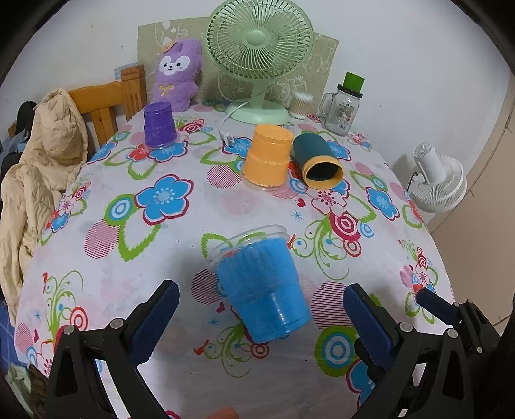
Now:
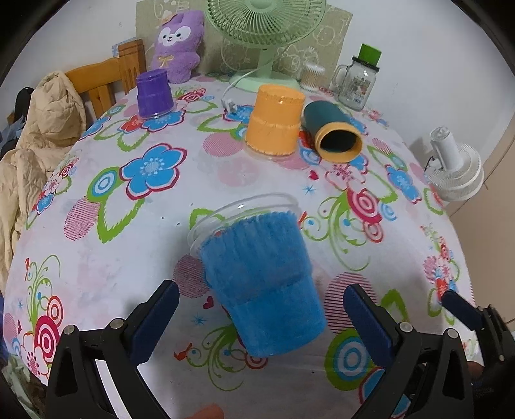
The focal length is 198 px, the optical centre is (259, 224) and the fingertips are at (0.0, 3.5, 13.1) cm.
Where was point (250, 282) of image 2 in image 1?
[256, 286]
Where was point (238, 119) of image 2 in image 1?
[235, 151]
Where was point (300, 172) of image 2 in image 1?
[290, 201]
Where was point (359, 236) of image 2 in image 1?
[339, 252]
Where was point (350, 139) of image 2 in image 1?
[332, 169]
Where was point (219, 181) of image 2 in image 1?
[223, 210]
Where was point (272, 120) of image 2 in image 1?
[266, 158]
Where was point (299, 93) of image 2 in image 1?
[288, 132]
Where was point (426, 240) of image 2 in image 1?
[403, 252]
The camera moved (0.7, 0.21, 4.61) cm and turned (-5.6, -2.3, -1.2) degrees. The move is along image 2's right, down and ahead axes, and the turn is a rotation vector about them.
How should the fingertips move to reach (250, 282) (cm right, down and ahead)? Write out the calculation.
Match in image 1: (256, 286)
Lens distortion: small
Corrected for the turn = (256, 286) rotated by (5.6, 2.3, 1.2) degrees = (263, 265)
Disparity in y = 265 - 282 = -17 px
Pixels from centre = 265 - 224 = 41 px
Depth = (focal length × move down - pixels from centre × move ahead) / disparity = (198 × 0.21 - 41 × 4.61) / (-17) = (41.58 - 189.01) / (-17) = -147.43 / (-17) = 8.7 cm
Right of the camera = (x - centre x) × depth / focal length = (250 - 259) × 8.7 / 198 = -0.4 cm
Down from the camera = (y - centre y) × depth / focal length = (282 - 224) × 8.7 / 198 = 2.5 cm
Offset = (right, down, depth) - fingertips = (-0.4, 2.5, 8.7) - (0.0, 3.5, 13.1) = (-0.4, -1.0, -4.4) cm
Between the fingers? no
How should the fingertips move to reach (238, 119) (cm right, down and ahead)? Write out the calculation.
Match in image 1: (235, 151)
Lens distortion: too large to triangulate
Depth by eye ≈ 28.3 cm
Right of the camera ≈ -3.4 cm
Down from the camera ≈ -16.8 cm
Offset = (right, down, depth) - fingertips = (-3.4, -16.8, 28.3) - (0.0, 3.5, 13.1) = (-3.4, -20.3, 15.2) cm
Between the fingers? no
